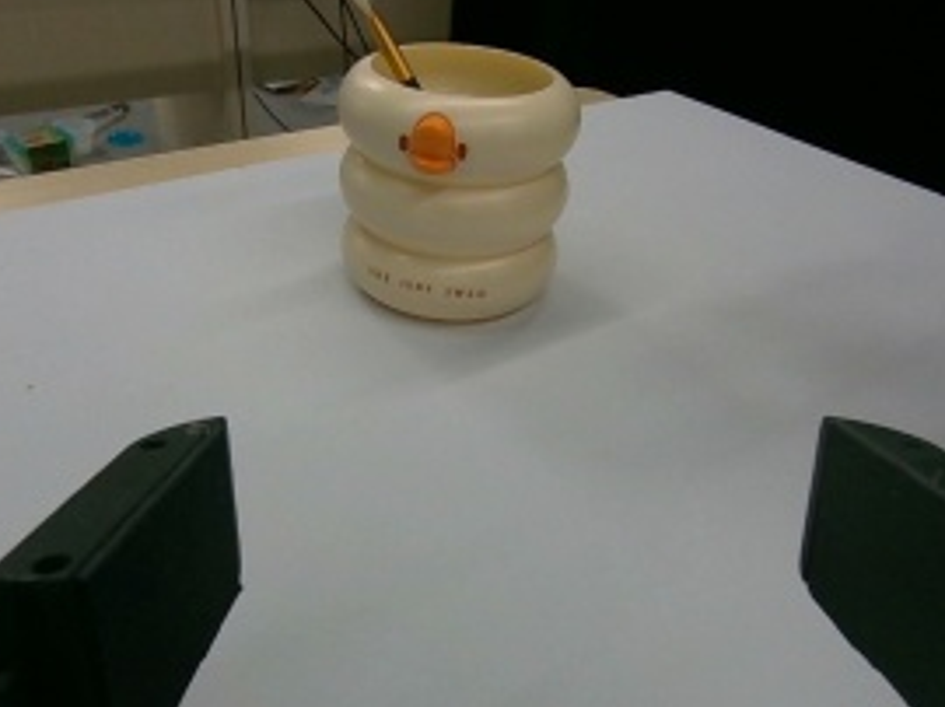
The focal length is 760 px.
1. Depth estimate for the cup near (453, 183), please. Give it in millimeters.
Somewhere near 298mm.
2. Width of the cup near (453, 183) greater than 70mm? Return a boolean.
True
